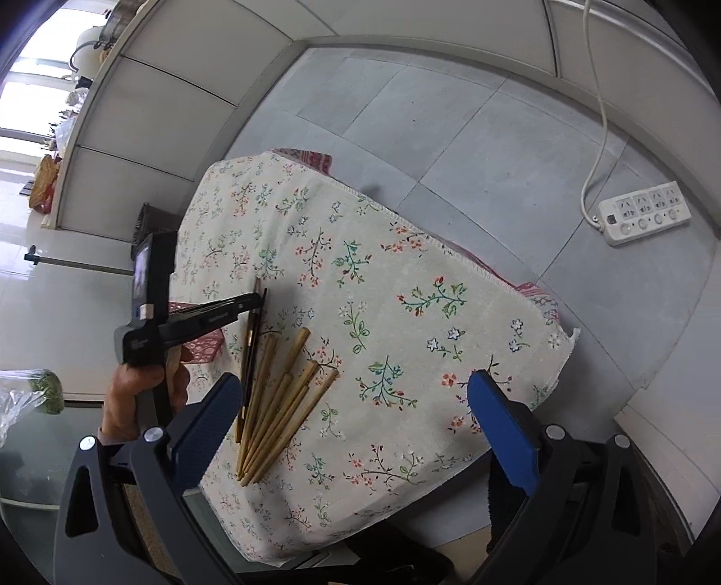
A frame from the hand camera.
Need depth of the surface at (487, 369) from the camera. Roughly is fine.
=> It's roughly 17 cm from the lens.
The surface at (219, 223) is how far from the camera? Roughly is fine.
=> Maybe 41 cm.
The surface at (506, 151) — depth? Roughly is fine.
=> Its depth is about 41 cm.
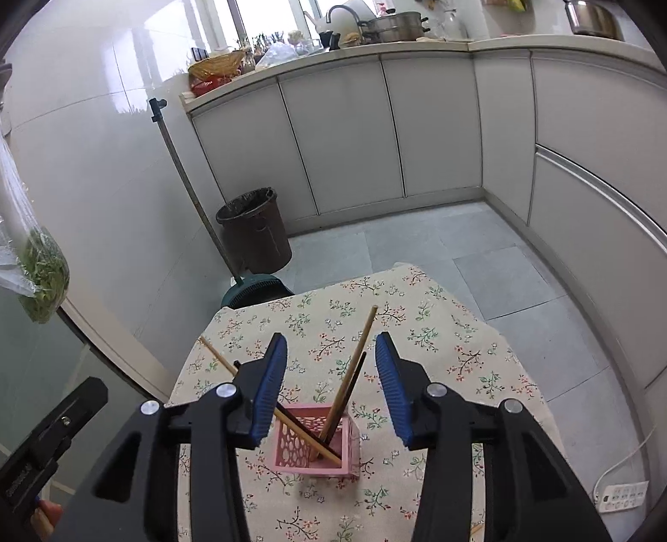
Need depth of the surface at (108, 289) from the camera. Roughly is fine.
=> It's roughly 44 cm from the lens.
The surface at (246, 67) is how far from the camera? Roughly is fine.
=> Maybe 116 cm.
The surface at (528, 235) — depth? Roughly is fine.
=> Its depth is about 81 cm.
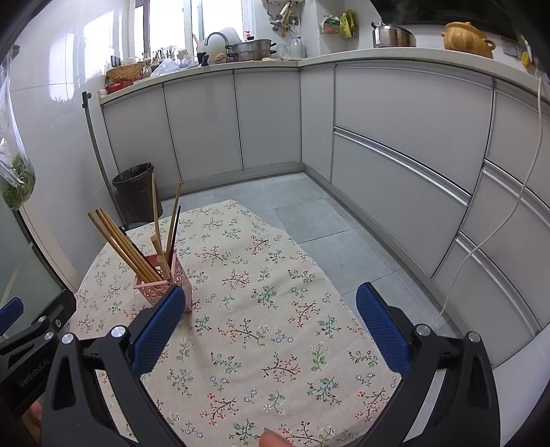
Need depth of the surface at (171, 355) from the camera. Roughly is fine.
=> It's roughly 28 cm from the lens.
The surface at (188, 159) is how far from the camera? Roughly is fine.
=> Maybe 118 cm.
The surface at (231, 188) — depth? Roughly is fine.
=> Its depth is about 132 cm.
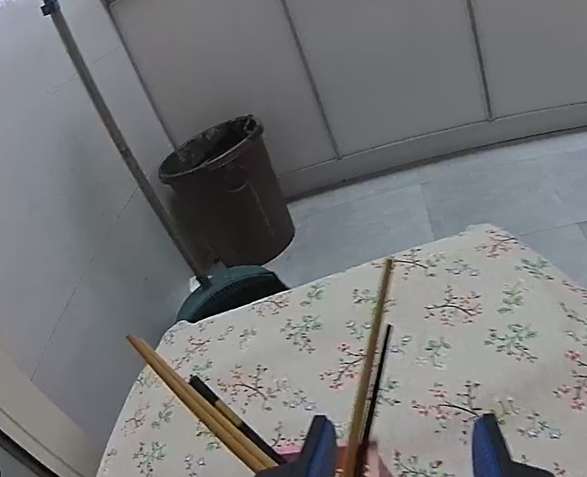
Need depth of the surface at (43, 117) from the camera. Roughly is fine.
=> It's roughly 79 cm from the lens.
The surface at (407, 93) is how far from the camera? Roughly is fine.
=> Maybe 113 cm.
The surface at (320, 475) — depth? Roughly is fine.
=> Its depth is about 9 cm.
